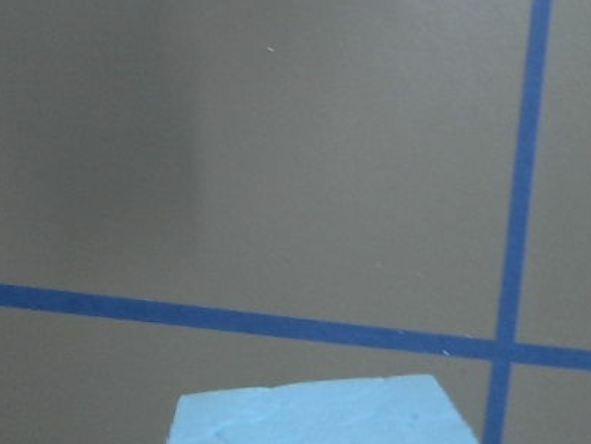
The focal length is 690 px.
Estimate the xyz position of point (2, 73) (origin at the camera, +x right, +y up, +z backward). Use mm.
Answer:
(-132, 67, -305)

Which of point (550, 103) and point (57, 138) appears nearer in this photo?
point (57, 138)

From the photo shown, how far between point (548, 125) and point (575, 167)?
0.024 metres

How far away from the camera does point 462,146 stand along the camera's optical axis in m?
0.332

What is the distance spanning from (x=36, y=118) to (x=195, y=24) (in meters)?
0.084

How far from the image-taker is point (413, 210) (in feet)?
1.081

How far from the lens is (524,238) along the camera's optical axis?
0.337m

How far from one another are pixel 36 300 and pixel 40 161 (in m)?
0.063

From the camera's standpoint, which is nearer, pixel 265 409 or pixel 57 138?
pixel 265 409

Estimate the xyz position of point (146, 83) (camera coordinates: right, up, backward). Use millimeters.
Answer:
(-69, 64, -313)

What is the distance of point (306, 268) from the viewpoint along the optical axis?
323mm

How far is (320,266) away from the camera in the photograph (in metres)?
0.324

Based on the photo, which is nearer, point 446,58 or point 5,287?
point 5,287

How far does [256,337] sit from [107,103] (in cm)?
12.8

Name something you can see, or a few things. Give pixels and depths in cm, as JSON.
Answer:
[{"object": "tape cross", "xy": [501, 351], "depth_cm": 33.5}]

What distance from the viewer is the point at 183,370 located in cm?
31.6

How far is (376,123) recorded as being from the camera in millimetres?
327

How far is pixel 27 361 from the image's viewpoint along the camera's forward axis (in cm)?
30.7
